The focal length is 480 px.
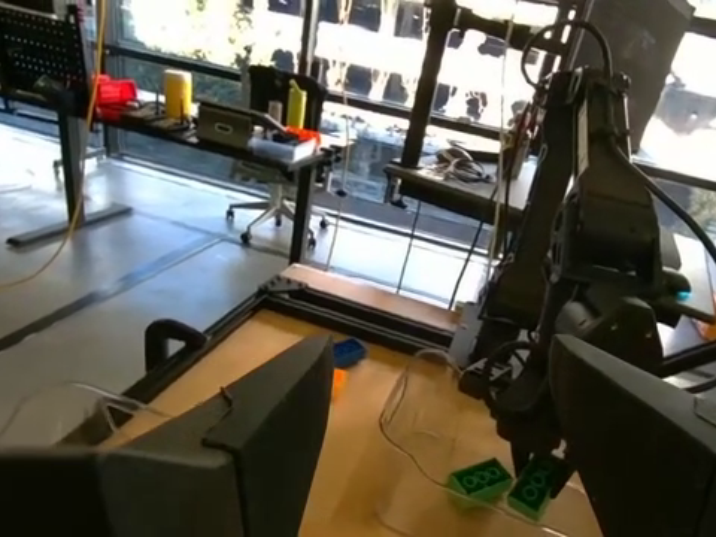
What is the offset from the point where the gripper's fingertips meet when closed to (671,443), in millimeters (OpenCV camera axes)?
(23, 3, -47)

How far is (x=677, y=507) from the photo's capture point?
6.0 centimetres

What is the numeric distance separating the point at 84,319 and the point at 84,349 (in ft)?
0.72

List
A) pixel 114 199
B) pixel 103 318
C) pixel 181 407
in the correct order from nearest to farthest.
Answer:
pixel 181 407, pixel 103 318, pixel 114 199

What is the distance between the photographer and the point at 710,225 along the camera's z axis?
3009 mm

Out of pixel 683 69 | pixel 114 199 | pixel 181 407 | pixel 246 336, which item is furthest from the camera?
pixel 114 199

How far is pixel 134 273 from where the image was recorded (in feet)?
8.37

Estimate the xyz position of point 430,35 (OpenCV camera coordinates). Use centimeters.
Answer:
(16.7, -53.4, 109.5)

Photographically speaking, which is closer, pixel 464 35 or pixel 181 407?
pixel 181 407

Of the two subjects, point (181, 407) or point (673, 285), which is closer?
point (181, 407)

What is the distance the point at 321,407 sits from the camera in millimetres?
95

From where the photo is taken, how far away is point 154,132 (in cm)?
210.3

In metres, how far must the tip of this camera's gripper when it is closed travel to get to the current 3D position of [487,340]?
0.60

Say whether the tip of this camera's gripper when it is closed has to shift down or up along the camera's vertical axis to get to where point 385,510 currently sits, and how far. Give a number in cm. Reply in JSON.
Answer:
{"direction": "down", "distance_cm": 22.0}

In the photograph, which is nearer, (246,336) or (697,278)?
(246,336)

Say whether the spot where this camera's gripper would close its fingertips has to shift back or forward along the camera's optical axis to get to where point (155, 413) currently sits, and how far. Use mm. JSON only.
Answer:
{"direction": "forward", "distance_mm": 440}

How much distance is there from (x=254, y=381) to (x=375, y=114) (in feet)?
11.37

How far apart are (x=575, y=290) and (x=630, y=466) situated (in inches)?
13.19

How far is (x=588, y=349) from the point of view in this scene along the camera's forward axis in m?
0.09

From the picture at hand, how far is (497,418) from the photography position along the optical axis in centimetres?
41.4

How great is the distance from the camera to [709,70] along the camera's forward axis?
9.011 ft

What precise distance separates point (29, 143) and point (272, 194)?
6.687ft

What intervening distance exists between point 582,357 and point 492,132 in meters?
3.19

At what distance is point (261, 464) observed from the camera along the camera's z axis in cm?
6.8

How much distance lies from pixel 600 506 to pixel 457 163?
1244 millimetres

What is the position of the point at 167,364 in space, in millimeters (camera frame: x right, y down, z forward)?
(-232, 118, 611)

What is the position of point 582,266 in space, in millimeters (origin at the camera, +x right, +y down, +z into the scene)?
(182, -2, 376)
